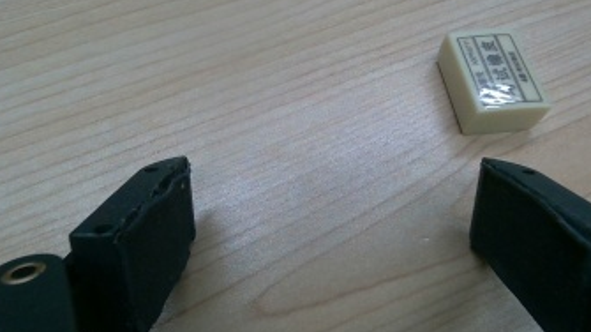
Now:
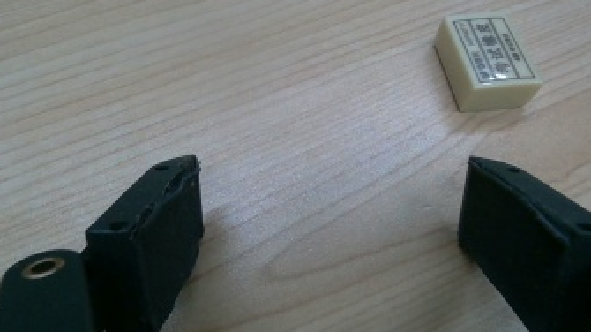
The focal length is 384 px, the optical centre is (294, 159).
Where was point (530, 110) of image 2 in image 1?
[536, 133]
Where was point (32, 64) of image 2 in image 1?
[19, 79]
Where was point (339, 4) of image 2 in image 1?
[338, 16]
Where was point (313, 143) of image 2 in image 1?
[307, 167]
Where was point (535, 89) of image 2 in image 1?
[542, 111]
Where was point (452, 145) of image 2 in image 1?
[454, 171]
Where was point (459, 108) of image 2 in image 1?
[462, 130]
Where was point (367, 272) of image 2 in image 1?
[361, 309]
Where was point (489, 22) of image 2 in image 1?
[495, 39]
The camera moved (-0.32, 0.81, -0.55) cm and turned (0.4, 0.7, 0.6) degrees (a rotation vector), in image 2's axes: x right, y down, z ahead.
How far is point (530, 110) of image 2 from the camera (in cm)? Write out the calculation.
Same point in image 1: (536, 133)
Lens distortion: small
Without the rotation = (536, 133) rotated by (-0.4, -0.7, -0.6) degrees = (529, 133)
Shift in y = 133 - 110 = 23 px
Pixels from centre = 133 - 159 = -26 px
Depth = (focal length * move down - pixels from centre * move ahead) / shift = (384 * 0.81 - (-26) * (-0.55)) / 23 = (311.04 - 14.3) / 23 = 296.74 / 23 = 12.9 cm
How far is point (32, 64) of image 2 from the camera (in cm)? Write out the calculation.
Same point in image 1: (19, 79)
Lens distortion: small
Without the rotation = (19, 79) rotated by (-0.4, -0.7, -0.6) degrees = (11, 84)
Shift in x = 11 - 32 = -21 px
Pixels from centre = 11 - 294 = -283 px
Depth = (focal length * move right - pixels from centre * move ahead) / shift = (384 * (-0.32) - (-283) * (-0.55)) / (-21) = (-122.88 - 155.65) / (-21) = -278.53 / (-21) = 13.3 cm
